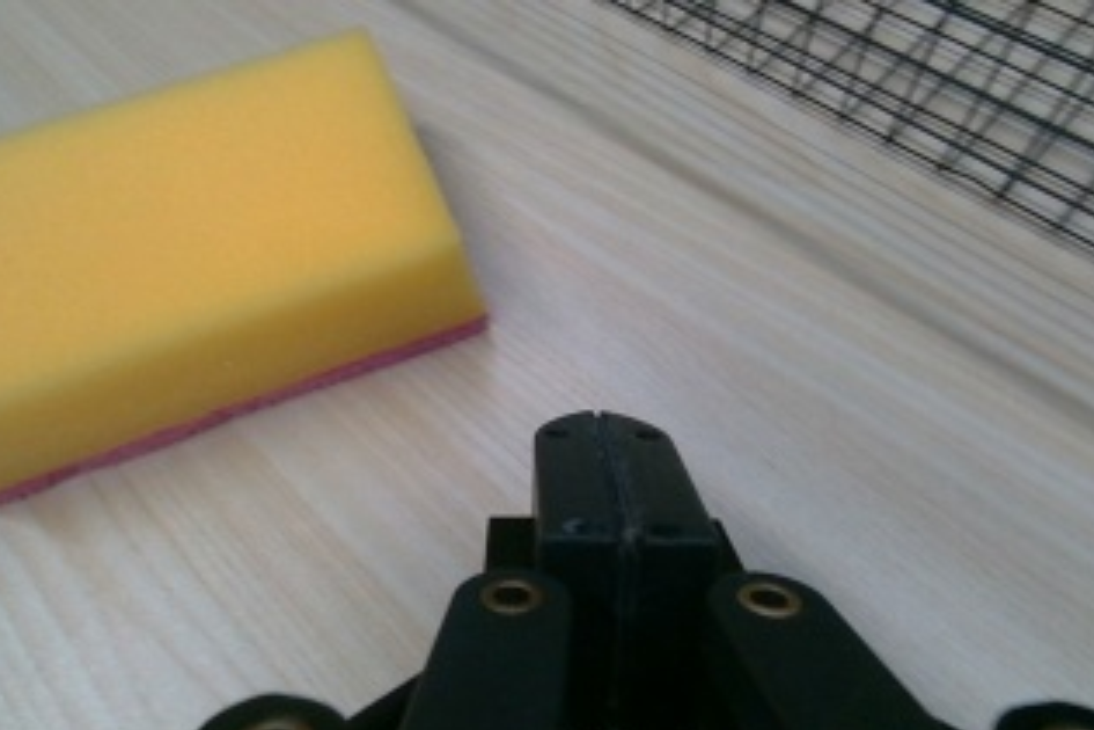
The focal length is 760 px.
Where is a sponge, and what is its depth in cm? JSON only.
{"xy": [154, 262], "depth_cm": 13.9}
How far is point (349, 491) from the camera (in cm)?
14.8
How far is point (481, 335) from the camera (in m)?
0.161
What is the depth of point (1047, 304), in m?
0.152
